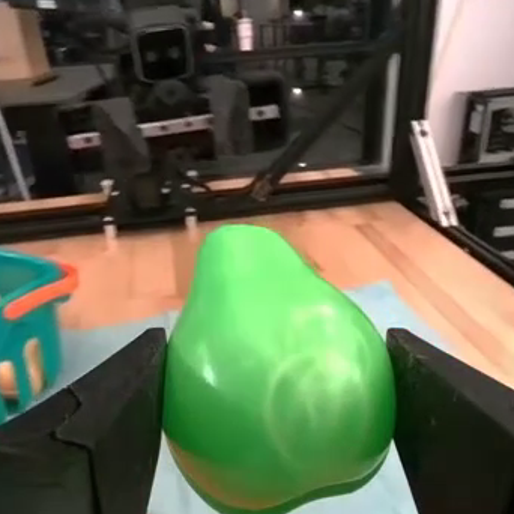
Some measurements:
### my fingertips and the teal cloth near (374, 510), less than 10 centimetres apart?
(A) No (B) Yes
(A)

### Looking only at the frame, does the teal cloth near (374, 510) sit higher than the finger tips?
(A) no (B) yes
(A)

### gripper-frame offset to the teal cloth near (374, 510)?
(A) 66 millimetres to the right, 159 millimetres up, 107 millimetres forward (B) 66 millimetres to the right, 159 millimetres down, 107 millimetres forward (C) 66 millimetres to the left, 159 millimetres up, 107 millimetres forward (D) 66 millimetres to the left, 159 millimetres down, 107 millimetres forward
(B)

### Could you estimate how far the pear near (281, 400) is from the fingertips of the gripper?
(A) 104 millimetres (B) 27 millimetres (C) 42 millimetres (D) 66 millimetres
(B)

